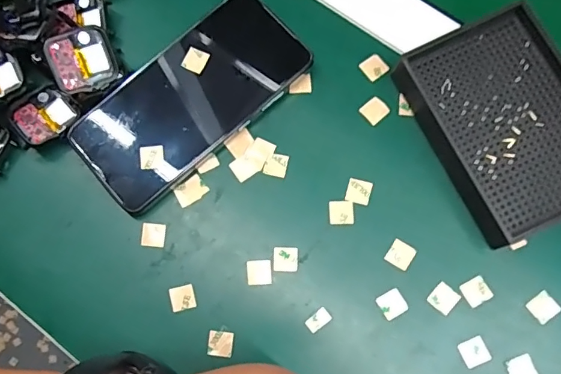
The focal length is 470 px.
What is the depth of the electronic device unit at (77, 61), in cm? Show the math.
Endpoints: (51, 72), (112, 50)
Actual size ≈ 4.3 cm
Size in the image = √((112 − 51)² + (72 − 50)²) = 65 px
Distance from the camera = focal length × actual size / size in the image = 470 × 4.3 / 65 = 31.1 cm
